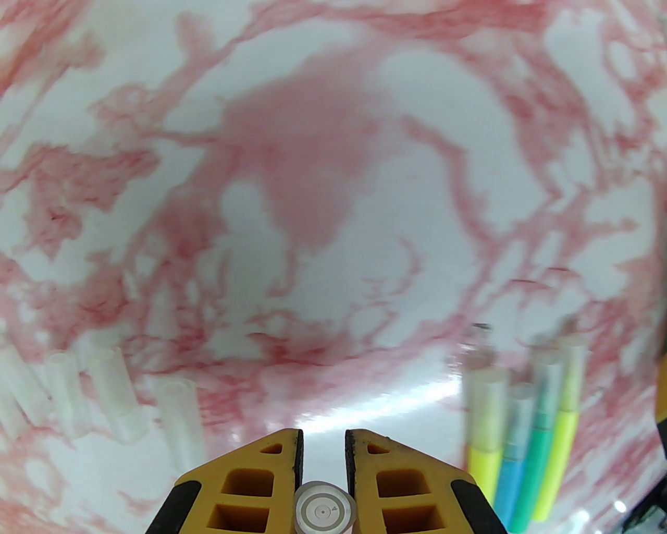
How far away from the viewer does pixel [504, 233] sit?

Somewhere near 4.6 inches.

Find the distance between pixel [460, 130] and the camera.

Approximately 4.3 inches.

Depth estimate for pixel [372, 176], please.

Estimated at 4.3 inches.

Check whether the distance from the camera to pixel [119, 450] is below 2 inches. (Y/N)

N

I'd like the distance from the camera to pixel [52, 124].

About 3.7 inches.

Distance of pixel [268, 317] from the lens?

4.5 inches or so.

